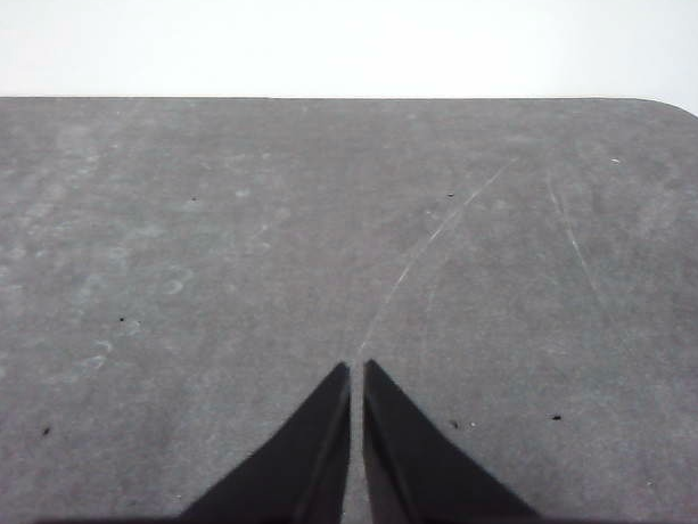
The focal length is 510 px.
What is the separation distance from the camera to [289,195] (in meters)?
0.456

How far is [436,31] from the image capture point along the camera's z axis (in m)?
0.646

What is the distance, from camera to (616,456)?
244mm

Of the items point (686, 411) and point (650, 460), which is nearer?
point (650, 460)

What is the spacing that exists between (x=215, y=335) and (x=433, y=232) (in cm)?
19.2

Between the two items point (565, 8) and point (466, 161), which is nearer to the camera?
point (466, 161)

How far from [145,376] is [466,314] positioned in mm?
192

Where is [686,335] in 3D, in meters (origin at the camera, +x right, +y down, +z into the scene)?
(0.208, 0.045, 0.317)

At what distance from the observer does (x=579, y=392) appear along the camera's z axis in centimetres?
27.6

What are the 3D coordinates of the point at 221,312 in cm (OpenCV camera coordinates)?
(-8.0, 3.2, 32.2)

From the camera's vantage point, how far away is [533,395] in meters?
0.273

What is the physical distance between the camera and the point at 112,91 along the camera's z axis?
0.661 metres

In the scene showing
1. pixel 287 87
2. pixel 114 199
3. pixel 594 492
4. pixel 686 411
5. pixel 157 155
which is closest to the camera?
pixel 594 492

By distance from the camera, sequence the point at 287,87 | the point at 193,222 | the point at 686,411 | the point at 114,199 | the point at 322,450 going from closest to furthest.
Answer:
the point at 322,450 → the point at 686,411 → the point at 193,222 → the point at 114,199 → the point at 287,87

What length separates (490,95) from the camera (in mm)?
701

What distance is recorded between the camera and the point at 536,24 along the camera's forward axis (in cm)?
64.7

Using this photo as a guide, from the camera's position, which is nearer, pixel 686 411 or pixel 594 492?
pixel 594 492

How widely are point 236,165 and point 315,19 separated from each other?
0.814ft

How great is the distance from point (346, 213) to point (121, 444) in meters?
0.249

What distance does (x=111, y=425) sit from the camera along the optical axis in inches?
9.86

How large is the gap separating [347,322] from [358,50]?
17.91 inches

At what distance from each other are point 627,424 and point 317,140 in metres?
0.414

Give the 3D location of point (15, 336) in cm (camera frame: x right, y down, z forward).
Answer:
(-19.2, 4.3, 29.9)
